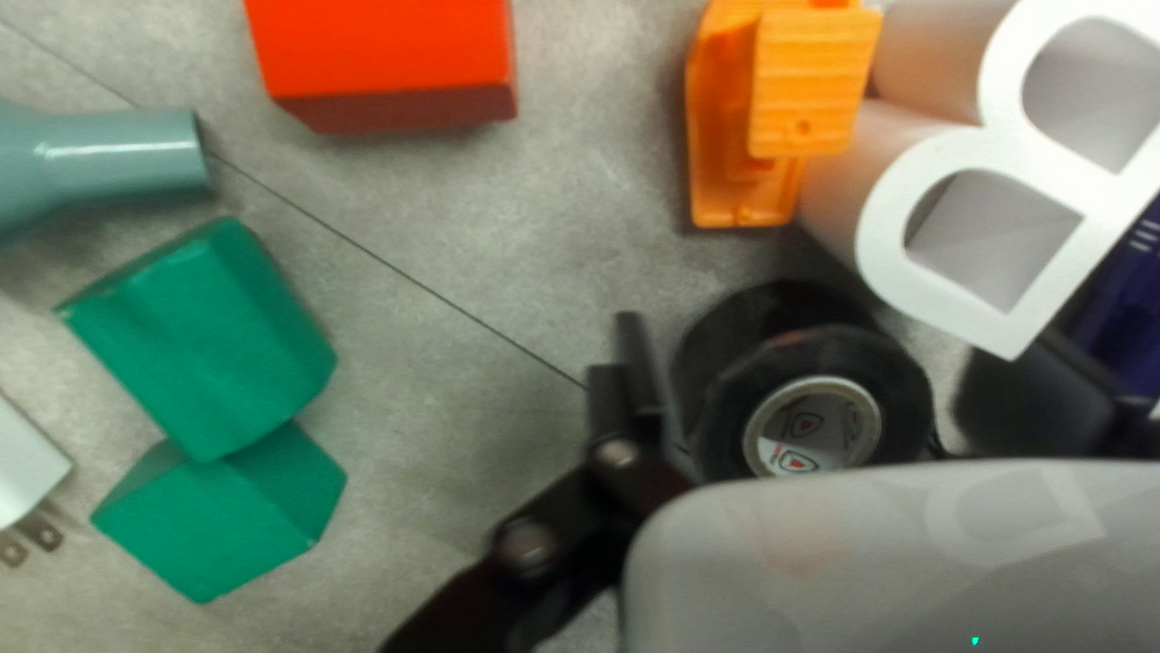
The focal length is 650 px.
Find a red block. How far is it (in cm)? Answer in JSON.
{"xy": [376, 64], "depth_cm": 11.0}
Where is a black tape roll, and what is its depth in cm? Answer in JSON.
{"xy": [803, 390], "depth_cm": 14.5}
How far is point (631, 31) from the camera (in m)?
0.140
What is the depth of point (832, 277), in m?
0.168
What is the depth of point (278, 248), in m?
0.161
